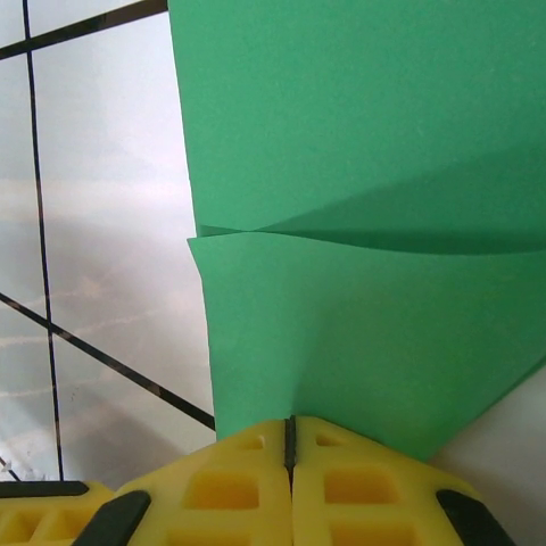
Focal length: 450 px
1. What's the distance to the paper at <407, 172> from the camera position (cm)? Roughly is fine. Don't use digits.
seven centimetres
2. am i left of the paper at <407, 172>
yes
